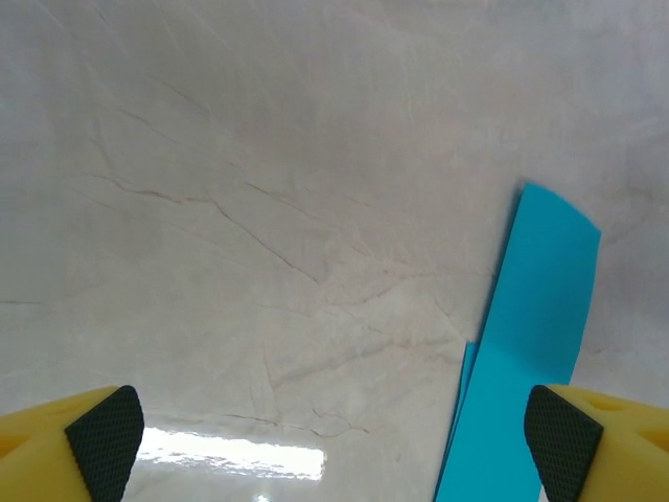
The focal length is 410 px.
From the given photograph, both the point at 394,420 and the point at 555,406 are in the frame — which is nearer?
the point at 555,406

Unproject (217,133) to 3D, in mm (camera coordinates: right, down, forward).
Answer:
(-45, -49, 168)

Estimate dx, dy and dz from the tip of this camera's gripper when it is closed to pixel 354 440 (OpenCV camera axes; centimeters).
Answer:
(1.2, 6.0, 11.3)

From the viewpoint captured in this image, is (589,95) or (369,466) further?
(589,95)

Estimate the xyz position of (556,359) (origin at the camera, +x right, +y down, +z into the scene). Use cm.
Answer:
(15.4, 7.2, 27.4)

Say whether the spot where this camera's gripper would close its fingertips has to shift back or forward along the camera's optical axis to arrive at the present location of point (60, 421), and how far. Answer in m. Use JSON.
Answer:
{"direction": "back", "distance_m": 0.021}

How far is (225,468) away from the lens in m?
0.177

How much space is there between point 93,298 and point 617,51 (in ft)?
1.174

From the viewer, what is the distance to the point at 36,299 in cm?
14.3

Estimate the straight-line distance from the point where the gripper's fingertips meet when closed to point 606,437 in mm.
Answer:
52

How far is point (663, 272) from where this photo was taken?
1.083ft

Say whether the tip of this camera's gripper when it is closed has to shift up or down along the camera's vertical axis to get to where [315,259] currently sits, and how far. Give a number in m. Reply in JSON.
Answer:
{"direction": "up", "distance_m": 0.032}

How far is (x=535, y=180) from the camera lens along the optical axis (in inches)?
10.06

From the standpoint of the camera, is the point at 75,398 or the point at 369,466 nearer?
the point at 75,398

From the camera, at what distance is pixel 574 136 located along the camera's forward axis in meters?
0.271

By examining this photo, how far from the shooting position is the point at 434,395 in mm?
228

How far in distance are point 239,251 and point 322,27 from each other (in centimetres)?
10.9

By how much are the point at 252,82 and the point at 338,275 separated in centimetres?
9.4

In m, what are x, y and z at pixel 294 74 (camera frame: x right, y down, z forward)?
(-0.015, -0.079, 0.181)

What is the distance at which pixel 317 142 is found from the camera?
18.8 centimetres

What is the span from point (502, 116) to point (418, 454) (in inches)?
7.83

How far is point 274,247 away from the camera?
7.16 inches

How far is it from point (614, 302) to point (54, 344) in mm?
348

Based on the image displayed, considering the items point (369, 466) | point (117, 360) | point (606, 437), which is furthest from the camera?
point (369, 466)

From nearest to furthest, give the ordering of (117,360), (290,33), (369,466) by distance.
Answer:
(117,360) < (290,33) < (369,466)

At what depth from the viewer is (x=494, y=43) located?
0.234m

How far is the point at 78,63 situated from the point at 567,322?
30.6 cm
